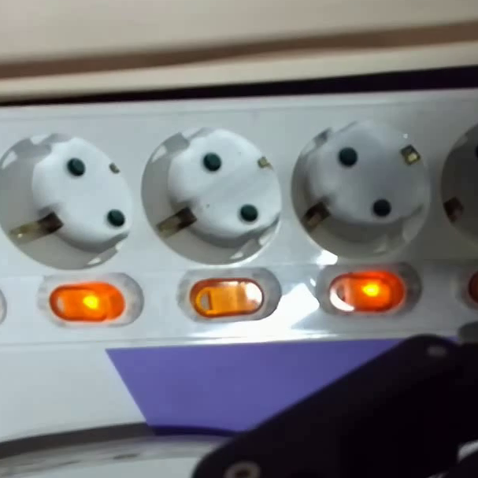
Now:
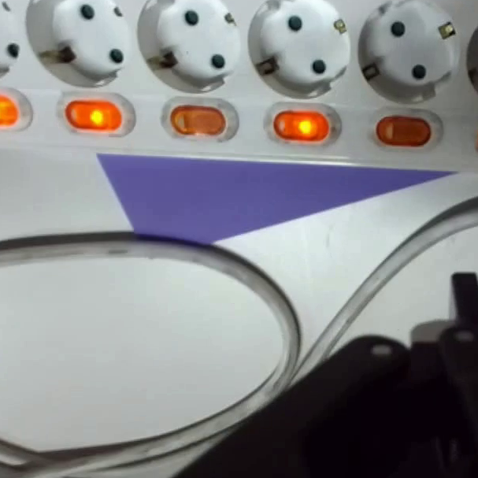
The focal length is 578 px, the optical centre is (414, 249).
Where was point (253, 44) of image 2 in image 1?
[297, 190]
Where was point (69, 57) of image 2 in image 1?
[55, 226]
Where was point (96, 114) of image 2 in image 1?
[90, 301]
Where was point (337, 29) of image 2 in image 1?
[406, 159]
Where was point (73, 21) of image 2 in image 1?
[59, 180]
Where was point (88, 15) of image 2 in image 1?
[78, 171]
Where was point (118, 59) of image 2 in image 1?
[118, 222]
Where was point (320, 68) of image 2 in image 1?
[383, 210]
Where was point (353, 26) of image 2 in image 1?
[432, 155]
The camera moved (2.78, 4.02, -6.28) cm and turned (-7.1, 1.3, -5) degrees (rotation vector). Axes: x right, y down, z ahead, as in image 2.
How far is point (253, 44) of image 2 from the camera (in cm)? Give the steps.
Match in image 1: (297, 190)
Lens distortion: small
Without the rotation = (297, 190) rotated by (7.1, -1.3, 5) degrees = (289, 105)
Disparity in y = 105 - 44 = 61 px
Pixels from centre = 105 - 249 = -144 px
Depth = (focal length · move down - pixels from centre · move ahead) / disparity = (578 · 4.02 - (-144) · (-6.28)) / 61 = (2323.56 - 904.32) / 61 = 1419.24 / 61 = 23.3 cm
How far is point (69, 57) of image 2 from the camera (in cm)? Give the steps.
Match in image 1: (55, 226)
Lens distortion: small
Without the rotation = (55, 226) rotated by (7.1, -1.3, 5) degrees = (37, 120)
Disparity in y = 120 - 57 = 63 px
Pixels from centre = 120 - 249 = -129 px
Depth = (focal length · move down - pixels from centre · move ahead) / disparity = (578 · 4.02 - (-129) · (-6.28)) / 63 = (2323.56 - 810.12) / 63 = 1513.44 / 63 = 24.0 cm
